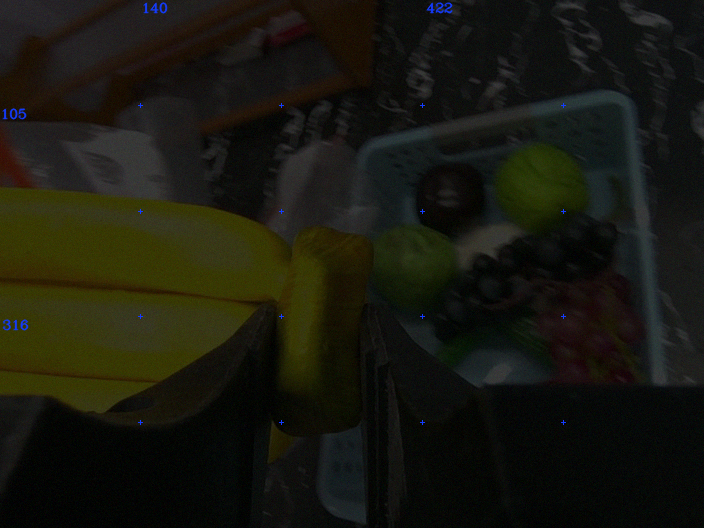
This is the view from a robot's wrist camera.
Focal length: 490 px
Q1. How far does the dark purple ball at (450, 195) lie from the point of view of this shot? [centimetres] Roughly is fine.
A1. Around 40 cm

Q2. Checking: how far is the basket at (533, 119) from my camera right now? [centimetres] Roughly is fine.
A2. Around 36 cm

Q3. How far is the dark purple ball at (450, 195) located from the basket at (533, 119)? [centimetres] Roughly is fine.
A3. Around 9 cm

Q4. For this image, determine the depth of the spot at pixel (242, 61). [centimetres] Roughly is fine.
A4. Around 71 cm

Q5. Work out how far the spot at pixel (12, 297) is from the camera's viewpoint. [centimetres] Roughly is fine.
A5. Around 17 cm

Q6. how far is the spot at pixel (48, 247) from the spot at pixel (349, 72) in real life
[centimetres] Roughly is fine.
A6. Around 44 cm

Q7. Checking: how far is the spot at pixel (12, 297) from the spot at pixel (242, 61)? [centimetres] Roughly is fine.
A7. Around 62 cm

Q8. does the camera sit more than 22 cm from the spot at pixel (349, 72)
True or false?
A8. True

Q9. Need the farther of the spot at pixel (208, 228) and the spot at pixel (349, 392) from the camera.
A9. The spot at pixel (208, 228)

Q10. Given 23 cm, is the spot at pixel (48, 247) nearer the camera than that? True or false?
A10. True

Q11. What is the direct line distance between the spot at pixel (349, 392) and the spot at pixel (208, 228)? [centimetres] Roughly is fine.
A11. Around 9 cm

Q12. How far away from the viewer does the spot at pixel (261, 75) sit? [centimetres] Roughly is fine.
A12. Around 68 cm

